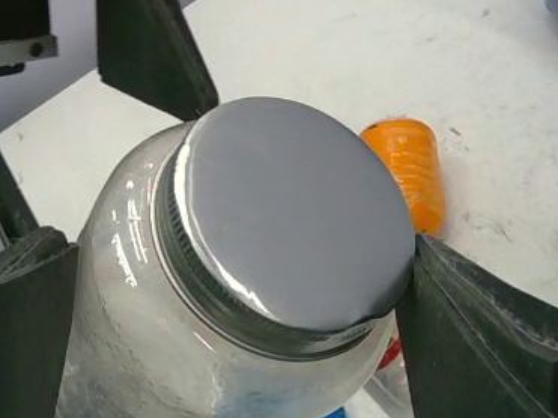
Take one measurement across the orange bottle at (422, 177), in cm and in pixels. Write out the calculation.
Actual size: about 8.4 cm
Endpoints: (388, 119), (444, 215)
Apparent size = sqrt((444 - 388)^2 + (215 - 119)^2) = 111 px
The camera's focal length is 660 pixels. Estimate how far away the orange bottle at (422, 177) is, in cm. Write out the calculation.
Depth = focal length * actual size / apparent size = 660 * 8.4 / 111 = 49.9 cm
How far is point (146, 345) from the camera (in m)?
0.120
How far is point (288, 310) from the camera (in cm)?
10.9
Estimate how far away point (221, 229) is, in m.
0.114
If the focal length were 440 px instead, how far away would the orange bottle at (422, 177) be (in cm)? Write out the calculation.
Depth = focal length * actual size / apparent size = 440 * 8.4 / 111 = 33.3 cm
